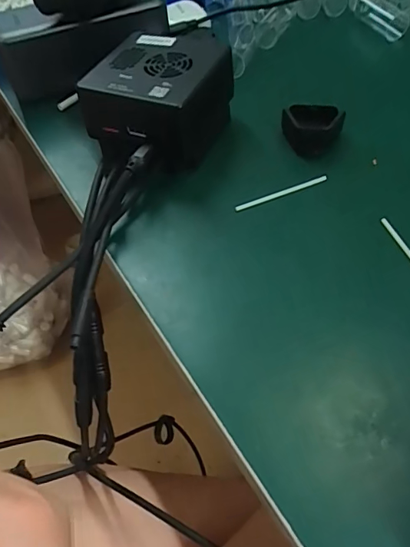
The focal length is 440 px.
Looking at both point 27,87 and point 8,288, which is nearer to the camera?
point 27,87

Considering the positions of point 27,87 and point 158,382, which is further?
point 158,382

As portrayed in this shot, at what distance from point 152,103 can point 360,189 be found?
0.438 feet

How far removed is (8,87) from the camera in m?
0.341

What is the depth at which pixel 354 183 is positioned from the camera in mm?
266

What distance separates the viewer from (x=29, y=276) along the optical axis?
956 mm

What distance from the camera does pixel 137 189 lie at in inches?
10.35

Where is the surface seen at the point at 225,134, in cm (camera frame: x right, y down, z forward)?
(1.4, -9.6, 30.3)

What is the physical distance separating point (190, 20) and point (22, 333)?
0.766 metres

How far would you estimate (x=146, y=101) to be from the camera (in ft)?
0.818

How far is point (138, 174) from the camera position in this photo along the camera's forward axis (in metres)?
0.257

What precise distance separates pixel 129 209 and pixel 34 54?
0.575ft

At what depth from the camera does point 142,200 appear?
0.270 metres

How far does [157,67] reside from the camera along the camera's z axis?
10.68 inches

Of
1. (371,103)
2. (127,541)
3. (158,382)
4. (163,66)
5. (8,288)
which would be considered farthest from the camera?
(8,288)

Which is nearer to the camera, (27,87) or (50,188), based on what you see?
(27,87)

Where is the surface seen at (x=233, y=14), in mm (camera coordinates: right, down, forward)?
(24, -219, 370)

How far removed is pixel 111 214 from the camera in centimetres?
24.6

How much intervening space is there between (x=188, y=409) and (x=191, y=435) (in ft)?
0.115

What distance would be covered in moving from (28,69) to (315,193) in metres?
0.245

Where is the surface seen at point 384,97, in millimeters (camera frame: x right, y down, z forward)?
(152, -150, 371)

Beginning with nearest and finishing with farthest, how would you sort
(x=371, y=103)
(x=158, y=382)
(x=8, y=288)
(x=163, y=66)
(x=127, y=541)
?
1. (x=163, y=66)
2. (x=127, y=541)
3. (x=371, y=103)
4. (x=158, y=382)
5. (x=8, y=288)

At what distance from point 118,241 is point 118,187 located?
0.101ft
